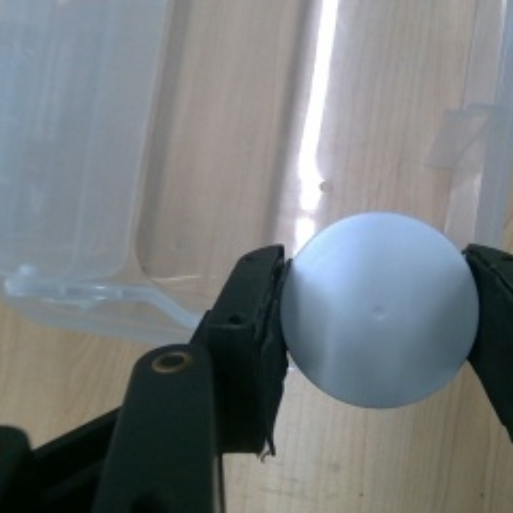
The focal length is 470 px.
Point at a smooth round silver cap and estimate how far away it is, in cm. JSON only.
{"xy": [379, 302], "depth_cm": 8.0}
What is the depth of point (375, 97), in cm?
25.8
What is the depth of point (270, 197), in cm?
26.3
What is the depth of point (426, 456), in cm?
25.2
